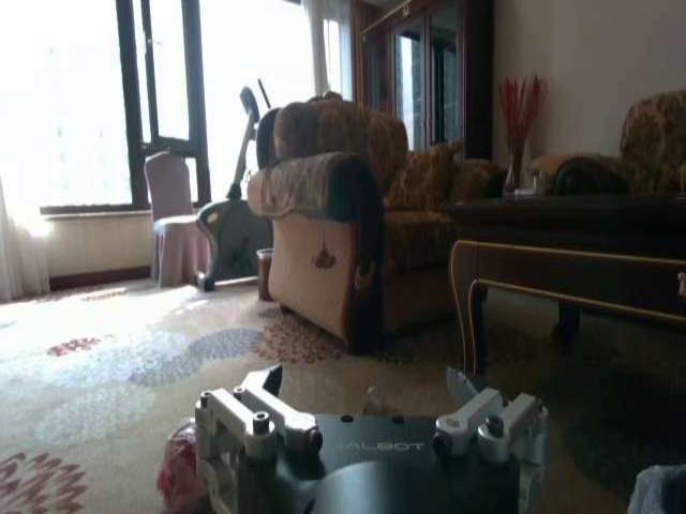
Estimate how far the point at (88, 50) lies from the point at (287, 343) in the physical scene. The distance is about 2.87 metres.
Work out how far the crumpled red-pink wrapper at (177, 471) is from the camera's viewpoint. Depth: 0.77 metres.
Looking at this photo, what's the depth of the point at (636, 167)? Roughly 2.14 metres from the viewpoint.
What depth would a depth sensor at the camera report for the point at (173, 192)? Close to 3.25 metres.
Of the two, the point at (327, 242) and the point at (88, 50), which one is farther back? The point at (88, 50) sits farther back.
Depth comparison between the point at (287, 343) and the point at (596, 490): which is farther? The point at (287, 343) is further away.
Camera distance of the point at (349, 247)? The depth is 1.50 metres.
